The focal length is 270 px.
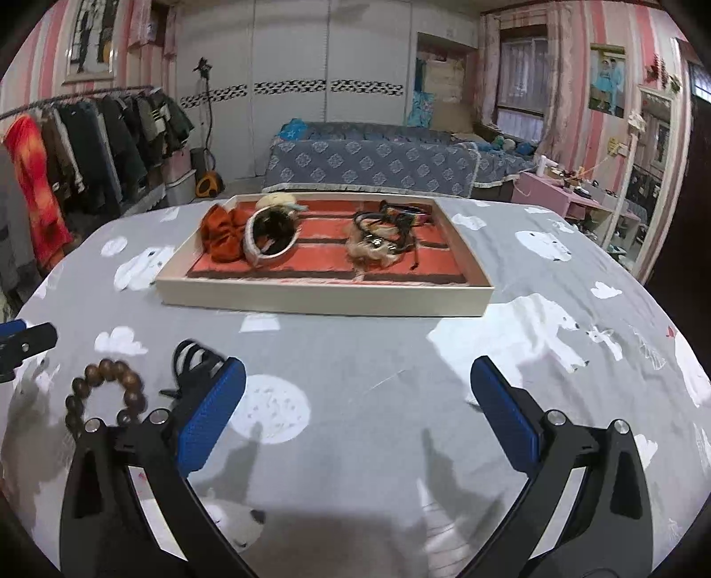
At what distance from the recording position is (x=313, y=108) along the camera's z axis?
284.7 centimetres

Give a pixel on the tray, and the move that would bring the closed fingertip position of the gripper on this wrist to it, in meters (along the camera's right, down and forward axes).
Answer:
[325,303], offset (-0.026, -0.019, 0.104)

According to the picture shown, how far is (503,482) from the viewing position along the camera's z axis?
11.8cm

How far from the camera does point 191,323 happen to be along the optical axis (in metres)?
0.225

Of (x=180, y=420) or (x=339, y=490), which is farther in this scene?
(x=339, y=490)

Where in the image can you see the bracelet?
(109, 369)

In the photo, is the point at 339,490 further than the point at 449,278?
No

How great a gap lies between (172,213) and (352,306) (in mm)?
430

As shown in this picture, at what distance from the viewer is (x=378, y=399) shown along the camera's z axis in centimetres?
17.6

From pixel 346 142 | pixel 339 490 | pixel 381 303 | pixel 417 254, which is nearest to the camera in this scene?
pixel 339 490

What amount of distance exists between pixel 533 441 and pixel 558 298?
283 millimetres

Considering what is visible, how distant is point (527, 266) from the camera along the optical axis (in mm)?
314

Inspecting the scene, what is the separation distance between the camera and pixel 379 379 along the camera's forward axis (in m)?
0.190

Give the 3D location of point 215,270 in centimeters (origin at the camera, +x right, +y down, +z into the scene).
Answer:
(-16.3, -1.4, 29.3)

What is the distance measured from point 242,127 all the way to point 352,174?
7.582 feet

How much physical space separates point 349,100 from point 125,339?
350.8cm

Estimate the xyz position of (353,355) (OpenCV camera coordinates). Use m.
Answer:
(-0.001, 0.056, 0.208)

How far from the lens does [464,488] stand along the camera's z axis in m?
0.120

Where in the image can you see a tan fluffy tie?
[364,250]

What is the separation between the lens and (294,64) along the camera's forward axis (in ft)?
8.027
